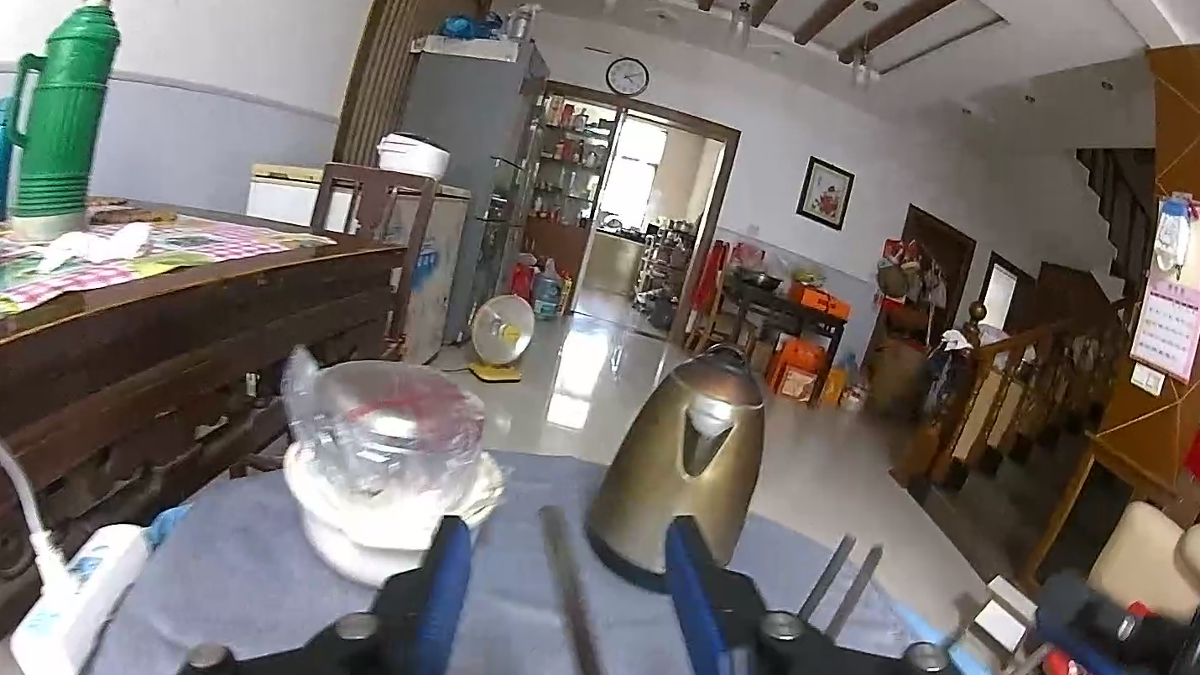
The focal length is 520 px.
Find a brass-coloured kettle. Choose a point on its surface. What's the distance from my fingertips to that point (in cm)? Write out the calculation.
Where the fingertips would meet: at (562, 531), depth ≈ 13.1 cm
Brass-coloured kettle: at (679, 468), depth ≈ 44.7 cm
Ahead = object depth - fingertip depth = 44.7 - 13.1 = 31.6 cm
Right of the fingertips ≈ 10.3 cm
Down from the fingertips ≈ 2.8 cm
Total distance = √(ahead² + right² + down²) = √(31.6² + 10.3² + 2.8²) = 33.4 cm
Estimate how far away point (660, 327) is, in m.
4.86
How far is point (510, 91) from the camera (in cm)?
240.7
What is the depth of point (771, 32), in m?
2.95
